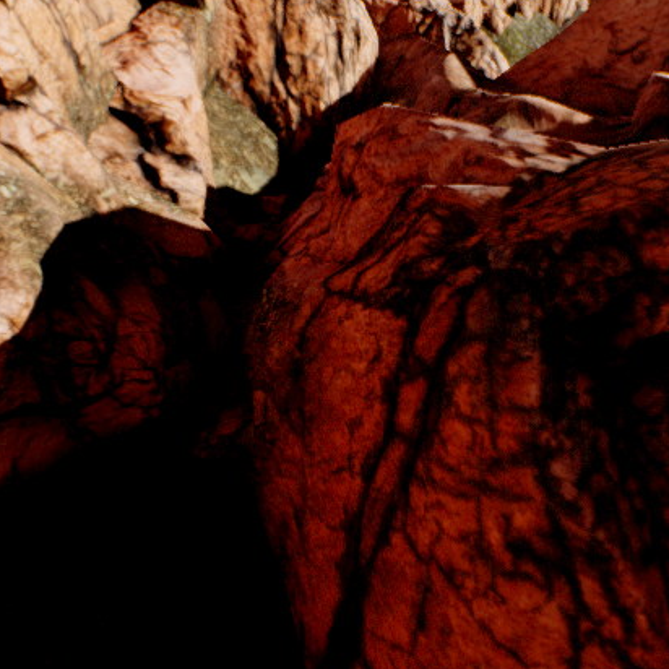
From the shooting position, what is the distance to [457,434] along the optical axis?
694 centimetres

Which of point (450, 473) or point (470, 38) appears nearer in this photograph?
point (450, 473)

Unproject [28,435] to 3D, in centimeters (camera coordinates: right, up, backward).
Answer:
(-616, -206, -1127)

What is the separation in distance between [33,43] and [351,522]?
13679 millimetres

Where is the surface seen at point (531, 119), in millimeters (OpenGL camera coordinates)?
(7793, 8452, -19653)

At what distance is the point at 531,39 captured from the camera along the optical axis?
51.4 m

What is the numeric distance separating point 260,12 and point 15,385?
69.2ft

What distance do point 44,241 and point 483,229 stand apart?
9823mm

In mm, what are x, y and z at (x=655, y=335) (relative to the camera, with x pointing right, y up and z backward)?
(4248, -13, -6489)

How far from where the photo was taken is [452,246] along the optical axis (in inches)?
340

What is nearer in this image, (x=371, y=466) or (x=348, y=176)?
(x=371, y=466)

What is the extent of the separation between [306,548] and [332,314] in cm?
465

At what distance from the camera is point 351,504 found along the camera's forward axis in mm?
8985

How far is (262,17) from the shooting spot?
24517 millimetres

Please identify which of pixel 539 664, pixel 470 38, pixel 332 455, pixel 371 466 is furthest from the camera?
pixel 470 38

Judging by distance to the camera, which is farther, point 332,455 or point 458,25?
point 458,25

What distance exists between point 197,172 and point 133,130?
2362mm

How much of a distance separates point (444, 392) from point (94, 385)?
8.48 m

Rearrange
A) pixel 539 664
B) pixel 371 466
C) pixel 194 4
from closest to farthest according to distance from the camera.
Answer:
pixel 539 664 → pixel 371 466 → pixel 194 4

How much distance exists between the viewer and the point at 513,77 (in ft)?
99.0

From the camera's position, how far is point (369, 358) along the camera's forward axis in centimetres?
915

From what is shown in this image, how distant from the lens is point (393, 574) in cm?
779

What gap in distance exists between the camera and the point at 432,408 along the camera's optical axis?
7.55m
